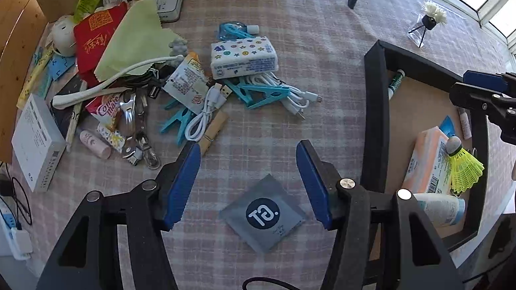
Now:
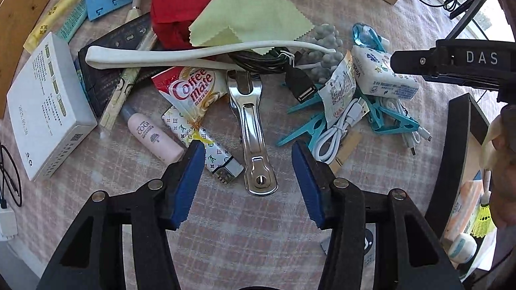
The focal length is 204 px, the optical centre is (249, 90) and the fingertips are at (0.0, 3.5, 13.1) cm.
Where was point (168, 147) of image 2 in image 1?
[99, 146]
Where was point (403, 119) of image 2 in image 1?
[267, 89]
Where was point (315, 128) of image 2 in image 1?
[182, 115]
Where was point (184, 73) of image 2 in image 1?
[104, 99]
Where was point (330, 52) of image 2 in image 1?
[176, 58]
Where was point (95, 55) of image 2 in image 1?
[57, 101]
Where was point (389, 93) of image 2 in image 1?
[242, 71]
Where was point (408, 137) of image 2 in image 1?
[286, 104]
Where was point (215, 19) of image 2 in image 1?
[107, 62]
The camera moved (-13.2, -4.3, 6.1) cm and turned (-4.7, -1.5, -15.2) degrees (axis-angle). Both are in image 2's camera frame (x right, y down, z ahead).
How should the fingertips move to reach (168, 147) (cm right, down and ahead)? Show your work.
In image 1: (99, 146)
Lens distortion: too large to triangulate
Estimated depth ≈ 15.0 cm
Right of the camera ≈ -6.5 cm
Down from the camera ≈ 4.6 cm
Offset = (right, down, depth) - fingertips = (-6.5, 4.6, 15.0) - (0.0, 3.5, 13.1) = (-6.5, 1.1, 1.9) cm
If I closed now, would that point be between the fingertips? no
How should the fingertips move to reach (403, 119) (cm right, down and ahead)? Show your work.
In image 1: (267, 89)
Lens distortion: too large to triangulate
Estimated depth ≈ 16.6 cm
Right of the camera ≈ 15.9 cm
Down from the camera ≈ 3.0 cm
Offset = (right, down, depth) - fingertips = (15.9, 3.0, 16.6) - (0.0, 3.5, 13.1) = (15.9, -0.5, 3.5) cm
If I closed now, would that point be between the fingertips? no
